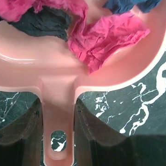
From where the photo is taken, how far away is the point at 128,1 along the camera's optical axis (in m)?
0.112

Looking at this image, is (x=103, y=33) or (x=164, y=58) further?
(x=164, y=58)

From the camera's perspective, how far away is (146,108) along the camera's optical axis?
0.219 m

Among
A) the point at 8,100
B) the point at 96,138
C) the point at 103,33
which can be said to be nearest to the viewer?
the point at 96,138

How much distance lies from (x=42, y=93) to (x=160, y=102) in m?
0.148

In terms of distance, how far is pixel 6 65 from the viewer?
0.440ft

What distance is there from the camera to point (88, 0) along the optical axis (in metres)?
0.126

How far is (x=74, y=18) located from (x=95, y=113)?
0.397 ft

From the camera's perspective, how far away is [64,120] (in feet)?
0.468

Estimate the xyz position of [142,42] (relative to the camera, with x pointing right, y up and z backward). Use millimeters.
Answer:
(42, 29, -133)

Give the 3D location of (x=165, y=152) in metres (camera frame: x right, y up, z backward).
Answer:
(0.015, -0.013, -0.034)

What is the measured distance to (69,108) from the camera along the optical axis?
13.9cm

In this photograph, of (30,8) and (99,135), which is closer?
(99,135)

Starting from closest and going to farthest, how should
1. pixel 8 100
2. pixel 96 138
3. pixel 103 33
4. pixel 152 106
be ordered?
1. pixel 96 138
2. pixel 103 33
3. pixel 8 100
4. pixel 152 106

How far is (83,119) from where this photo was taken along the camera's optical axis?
0.327ft

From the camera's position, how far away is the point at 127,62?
5.39 inches

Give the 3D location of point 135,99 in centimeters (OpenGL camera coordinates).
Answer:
(5.8, -1.9, -21.3)

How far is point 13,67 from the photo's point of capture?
136 millimetres

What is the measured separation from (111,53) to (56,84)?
0.148 ft

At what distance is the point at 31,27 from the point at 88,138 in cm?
7.6

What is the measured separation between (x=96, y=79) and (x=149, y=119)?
0.124m

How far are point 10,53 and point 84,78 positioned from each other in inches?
2.39
